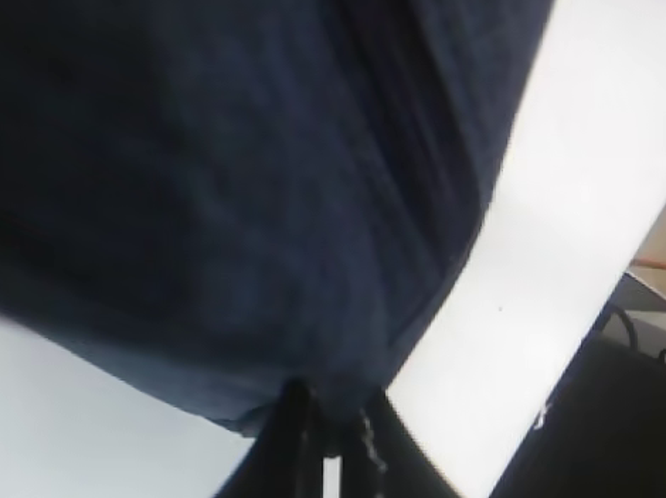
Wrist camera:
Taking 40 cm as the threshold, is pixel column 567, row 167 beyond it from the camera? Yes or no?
no
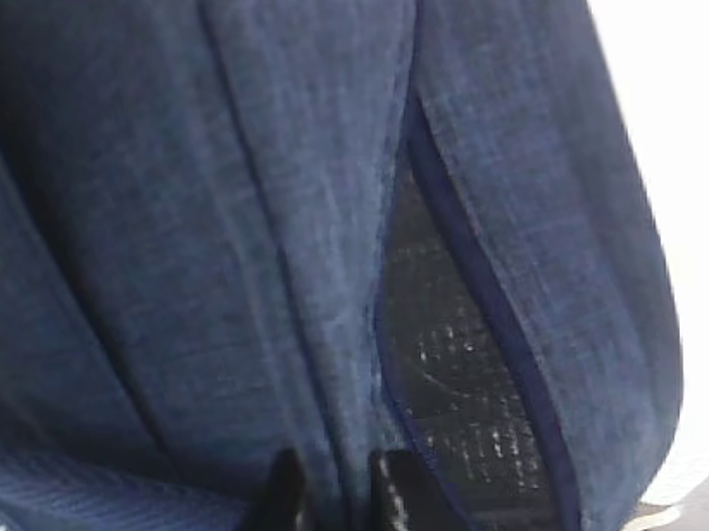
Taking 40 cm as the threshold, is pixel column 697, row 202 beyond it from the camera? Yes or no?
yes
